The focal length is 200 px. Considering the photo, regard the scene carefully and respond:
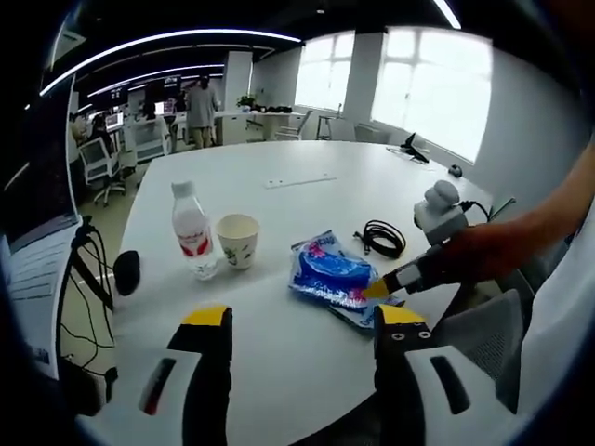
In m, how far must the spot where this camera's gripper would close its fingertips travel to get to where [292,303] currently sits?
0.19

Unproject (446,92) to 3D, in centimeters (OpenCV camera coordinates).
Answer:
(186.4, -169.3, 160.3)

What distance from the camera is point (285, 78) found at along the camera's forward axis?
4318mm

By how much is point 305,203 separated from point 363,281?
30.6 centimetres

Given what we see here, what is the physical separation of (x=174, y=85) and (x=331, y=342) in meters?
3.55

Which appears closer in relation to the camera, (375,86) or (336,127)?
(336,127)

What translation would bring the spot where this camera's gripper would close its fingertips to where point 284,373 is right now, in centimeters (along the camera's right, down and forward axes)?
(-2.3, 14.6, 7.6)

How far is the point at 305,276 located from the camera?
309 mm

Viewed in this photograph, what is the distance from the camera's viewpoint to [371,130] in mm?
2426

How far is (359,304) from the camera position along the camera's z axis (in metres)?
0.28

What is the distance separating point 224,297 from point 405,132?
2985 millimetres

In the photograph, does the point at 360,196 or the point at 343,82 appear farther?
the point at 343,82

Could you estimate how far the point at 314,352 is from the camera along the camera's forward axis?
0.23 m

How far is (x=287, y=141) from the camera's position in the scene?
115.5 centimetres

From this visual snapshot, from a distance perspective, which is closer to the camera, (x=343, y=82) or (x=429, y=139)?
(x=429, y=139)

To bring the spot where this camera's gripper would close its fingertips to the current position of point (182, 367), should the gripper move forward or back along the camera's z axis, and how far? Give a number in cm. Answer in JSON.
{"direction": "back", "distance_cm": 7.6}

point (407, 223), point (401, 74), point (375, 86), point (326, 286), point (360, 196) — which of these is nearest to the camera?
point (326, 286)

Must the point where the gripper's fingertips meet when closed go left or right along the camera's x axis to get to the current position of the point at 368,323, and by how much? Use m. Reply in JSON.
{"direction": "right", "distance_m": 0.097}

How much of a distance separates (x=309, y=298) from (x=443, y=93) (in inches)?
114.61

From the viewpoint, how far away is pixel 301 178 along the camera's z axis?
0.69 m

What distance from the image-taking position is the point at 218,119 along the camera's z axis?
2698 millimetres

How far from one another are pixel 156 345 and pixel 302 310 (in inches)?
9.47

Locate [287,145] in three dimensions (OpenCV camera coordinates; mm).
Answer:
(-92, -448, 1079)

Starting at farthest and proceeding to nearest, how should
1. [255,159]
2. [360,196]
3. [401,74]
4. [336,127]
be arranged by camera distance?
[401,74] > [336,127] > [255,159] > [360,196]

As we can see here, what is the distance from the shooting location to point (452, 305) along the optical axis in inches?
11.71

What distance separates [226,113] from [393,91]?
272.5 cm

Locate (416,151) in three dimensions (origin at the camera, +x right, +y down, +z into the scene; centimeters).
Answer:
(106.4, -66.2, 153.7)
